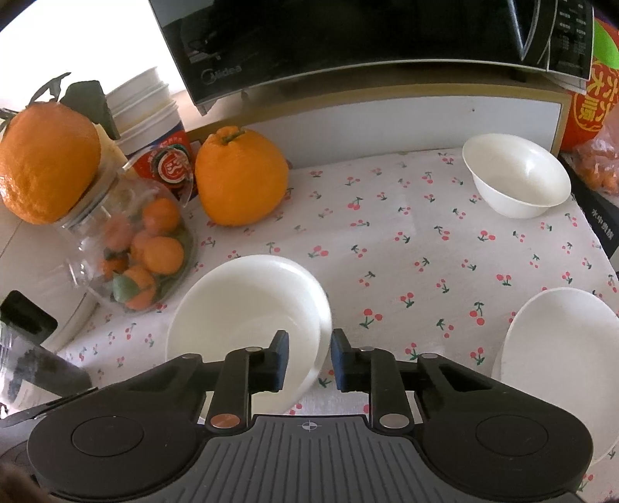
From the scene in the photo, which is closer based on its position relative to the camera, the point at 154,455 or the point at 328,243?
the point at 154,455

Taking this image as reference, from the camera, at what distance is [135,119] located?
229mm

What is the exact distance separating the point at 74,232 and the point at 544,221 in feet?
1.470

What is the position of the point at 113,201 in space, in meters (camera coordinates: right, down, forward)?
(-0.172, -0.058, 0.206)

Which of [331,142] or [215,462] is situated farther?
[331,142]

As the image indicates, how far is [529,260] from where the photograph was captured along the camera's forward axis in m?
0.202

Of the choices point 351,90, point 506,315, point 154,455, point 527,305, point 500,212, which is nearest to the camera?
point 154,455

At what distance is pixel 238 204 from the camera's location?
0.851 feet

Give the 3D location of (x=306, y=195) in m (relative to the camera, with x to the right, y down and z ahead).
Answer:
(-0.005, -0.078, 0.309)

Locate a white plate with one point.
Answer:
[560, 360]

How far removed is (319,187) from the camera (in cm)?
31.3

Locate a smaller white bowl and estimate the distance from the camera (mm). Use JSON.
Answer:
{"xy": [517, 174], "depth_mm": 248}

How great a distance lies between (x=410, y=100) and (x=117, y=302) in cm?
38.5

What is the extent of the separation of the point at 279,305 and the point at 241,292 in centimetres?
2.7

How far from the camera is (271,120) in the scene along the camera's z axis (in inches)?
12.27

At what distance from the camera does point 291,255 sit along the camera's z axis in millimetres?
263

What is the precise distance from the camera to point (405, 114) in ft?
0.964

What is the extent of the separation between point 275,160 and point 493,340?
245 millimetres

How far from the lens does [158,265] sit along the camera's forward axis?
0.250 metres
